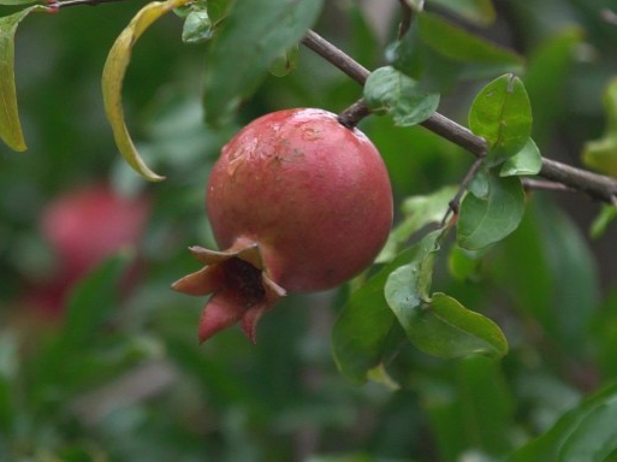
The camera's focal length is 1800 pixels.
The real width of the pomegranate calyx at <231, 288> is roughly 3.0cm.
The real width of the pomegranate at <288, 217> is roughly 5.5cm.
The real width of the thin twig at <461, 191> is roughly 0.3cm.
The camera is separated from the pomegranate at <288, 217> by 54.1cm.
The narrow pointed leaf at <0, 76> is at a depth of 56.2cm.
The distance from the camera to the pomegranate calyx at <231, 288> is 56.0cm.
